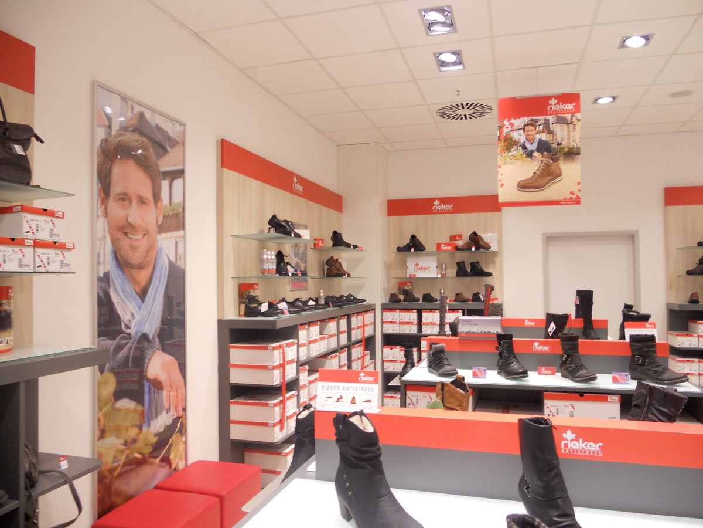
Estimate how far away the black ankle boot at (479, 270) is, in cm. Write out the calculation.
Opposite edges: (470, 273), (492, 273)
Actual size ≈ 25.2 cm
Size in the image = 492 − 470 = 22 px
Focal length ≈ 550 px
Distance = focal length × actual size / size in the image = 550 × 25.2 / 22 = 630.0 cm
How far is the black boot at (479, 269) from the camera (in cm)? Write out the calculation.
Opposite edges: (470, 273), (492, 273)
Actual size ≈ 25.4 cm
Size in the image = 492 − 470 = 22 px
Distance = focal length × actual size / size in the image = 550 × 25.4 / 22 = 635.0 cm
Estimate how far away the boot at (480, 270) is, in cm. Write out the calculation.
Opposite edges: (470, 273), (492, 273)
Actual size ≈ 25.4 cm
Size in the image = 492 − 470 = 22 px
Distance = focal length × actual size / size in the image = 550 × 25.4 / 22 = 635.0 cm
